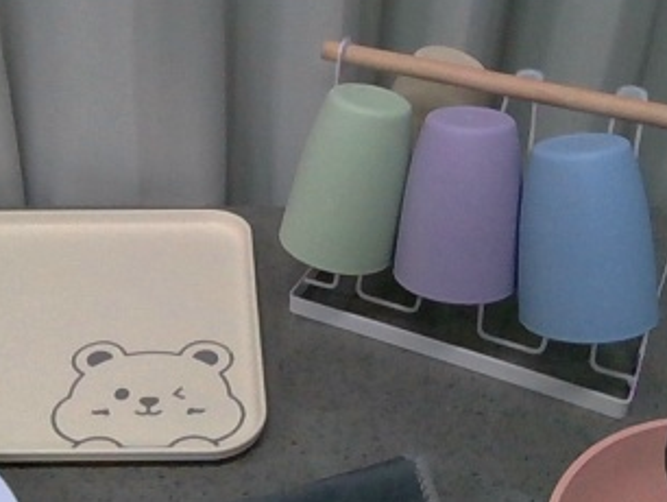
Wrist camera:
**Depth reading at pixel (334, 317)? Measure in cm.**
62.2cm

**Does the gap between the lens and pixel (386, 60) exceed 30cm?**
Yes

**Compute the norm of the vector from pixel (386, 60) to pixel (530, 424). Measure in cm.**
24.7cm

**how far between pixel (491, 365) and pixel (334, 317)
Measure in cm.**
11.1cm

**Give me the range from the camera to pixel (123, 433). Measure in cm.**
50.9cm

**Guess how far pixel (620, 326) is from the lens. Measure in cm.**
51.9cm

**please estimate depth for pixel (423, 433)
Measure in cm.**
53.5cm

